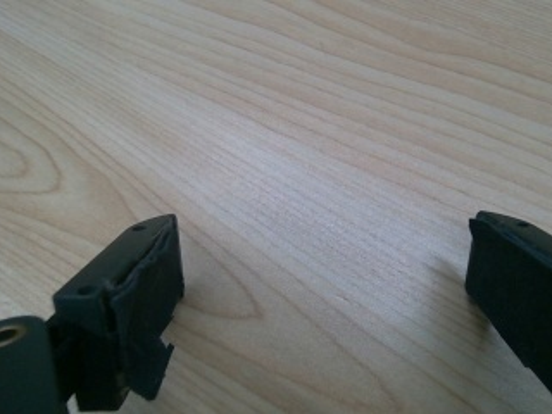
camera-nearest of the spot at pixel column 401, row 171 and the spot at pixel column 71, row 19:
the spot at pixel column 401, row 171
the spot at pixel column 213, row 226 depth:
11.9 cm
3D distance between the spot at pixel column 71, row 19 and the spot at pixel column 401, row 171:
15.4 cm
d_depth(the spot at pixel column 325, row 18, the spot at pixel column 351, row 333):
6.2 cm
the spot at pixel column 33, row 144 camera depth:
13.7 cm
sensor-to-spot at pixel column 204, row 388 distance:
9.7 cm
the spot at pixel column 204, row 388 / the spot at pixel column 213, row 226 distance:
4.6 cm
est. distance the spot at pixel column 33, row 144 to the spot at pixel column 351, row 333:
12.6 cm
